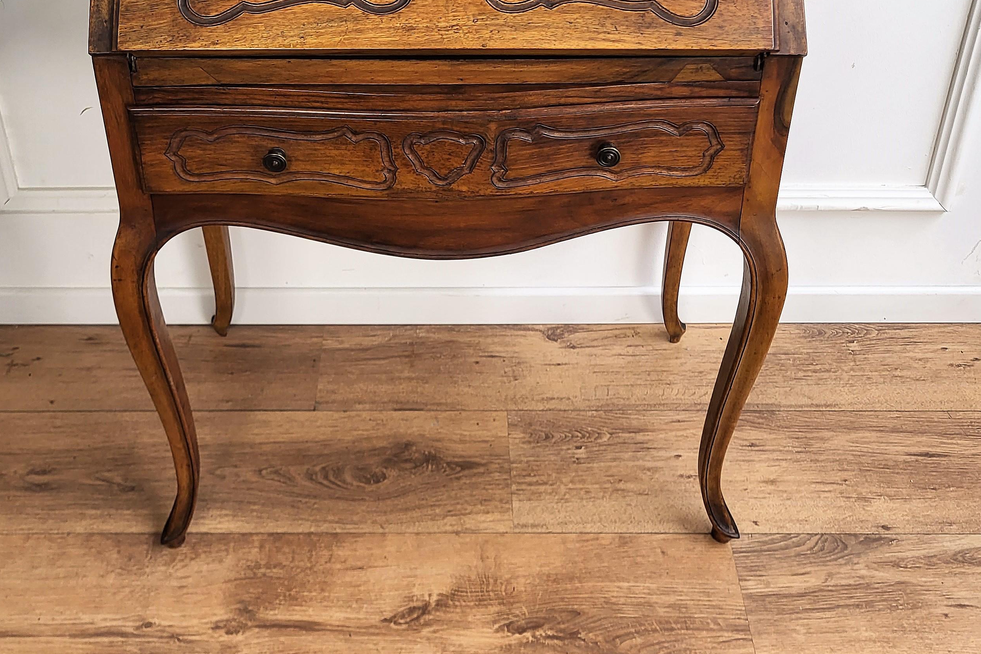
how big is the curved foot located at (156, 364) lengthwise
Round it.
=> Looks like 0.4 m.
For the curved foot located at (156, 364), is its width over 0.02 m? Answer yes or no.
=> Yes.
The curved foot located at (156, 364) and the slant front drop lid located at (447, 9): distance? Round it.
=> Around 0.6 m, point to point.
